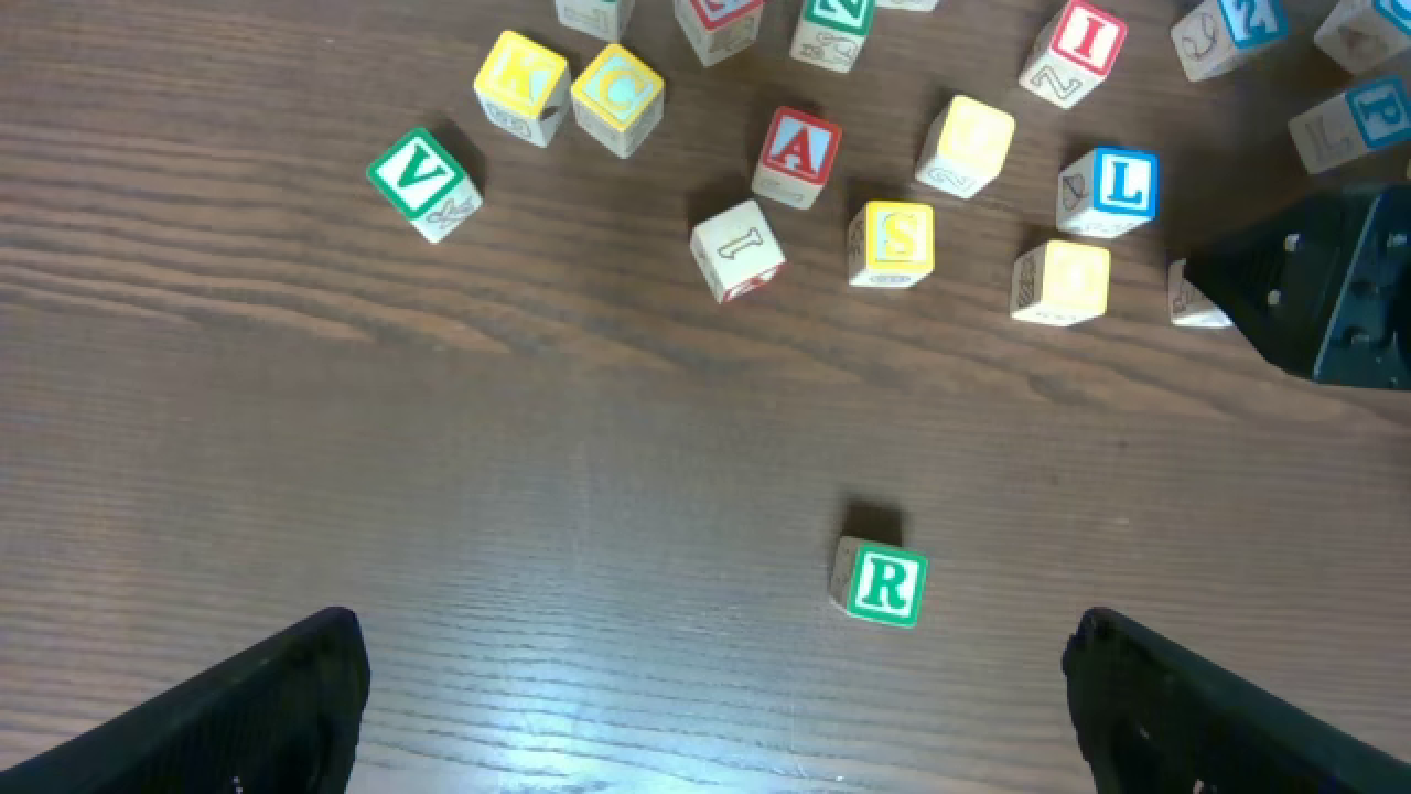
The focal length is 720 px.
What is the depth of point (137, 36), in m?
0.318
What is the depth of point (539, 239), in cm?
32.4
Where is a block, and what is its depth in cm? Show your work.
Position in the image: (419, 177)
Opposite edges: (399, 211), (453, 159)
Span in pixels = sqrt((453 - 399)^2 + (211 - 159)^2) = 75 px
Actual span: about 3.1 cm
Distance from the camera = focal length * actual span / span in pixels = 720 * 3.1 / 75 = 29.8 cm
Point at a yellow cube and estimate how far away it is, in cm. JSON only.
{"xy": [1065, 267], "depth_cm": 31.1}
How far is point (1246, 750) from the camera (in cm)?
6.5
